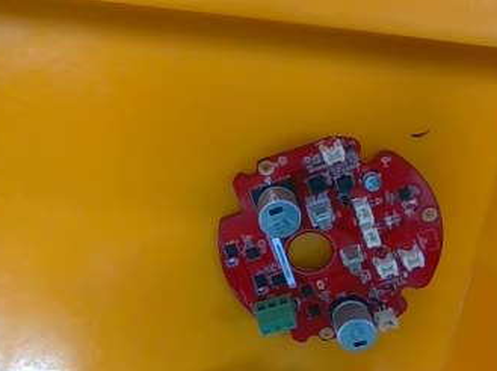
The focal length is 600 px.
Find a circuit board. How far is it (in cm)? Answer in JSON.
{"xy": [382, 226], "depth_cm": 24.0}
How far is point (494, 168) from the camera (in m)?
0.252
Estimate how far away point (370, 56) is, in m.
0.230
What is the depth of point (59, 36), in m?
0.217
